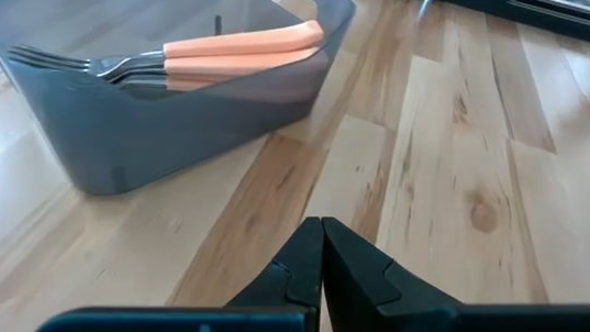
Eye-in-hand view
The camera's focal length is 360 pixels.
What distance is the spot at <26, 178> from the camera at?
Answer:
The z-distance from the camera to the spot at <26, 178> is 19.4 centimetres.
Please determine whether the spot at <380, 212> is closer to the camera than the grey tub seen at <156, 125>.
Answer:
no
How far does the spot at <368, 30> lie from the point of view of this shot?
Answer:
Relative to the camera, the spot at <368, 30> sits at a depth of 40.6 centimetres.
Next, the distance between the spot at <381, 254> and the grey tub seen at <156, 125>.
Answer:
Going straight from the spot at <381, 254> to the grey tub seen at <156, 125> covers 14.0 centimetres.
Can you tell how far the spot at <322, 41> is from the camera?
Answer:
The spot at <322, 41> has a depth from the camera of 25.0 centimetres.
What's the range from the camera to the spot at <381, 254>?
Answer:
The spot at <381, 254> lies at roughly 7.8 centimetres from the camera.
